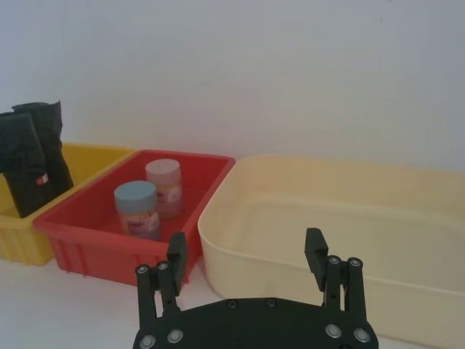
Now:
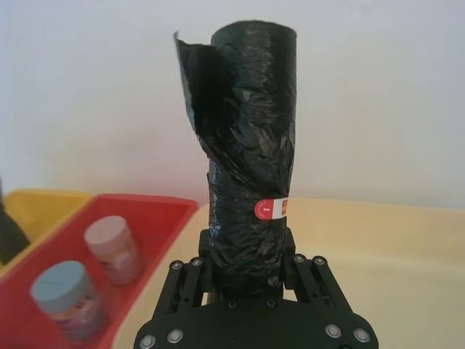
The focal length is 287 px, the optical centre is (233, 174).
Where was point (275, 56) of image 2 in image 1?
moved
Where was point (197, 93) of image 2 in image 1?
moved
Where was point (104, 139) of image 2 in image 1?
[146, 105]
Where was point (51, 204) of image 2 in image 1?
[90, 158]
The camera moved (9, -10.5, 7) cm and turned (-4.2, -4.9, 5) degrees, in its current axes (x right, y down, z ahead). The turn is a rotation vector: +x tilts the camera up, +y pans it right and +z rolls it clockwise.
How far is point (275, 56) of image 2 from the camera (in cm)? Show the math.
Same point in image 1: it moved, so can't triangulate
Depth by eye ~ 10.9 cm
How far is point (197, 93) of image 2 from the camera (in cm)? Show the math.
Same point in image 1: it moved, so can't triangulate
Depth by eye ~ 11.0 cm
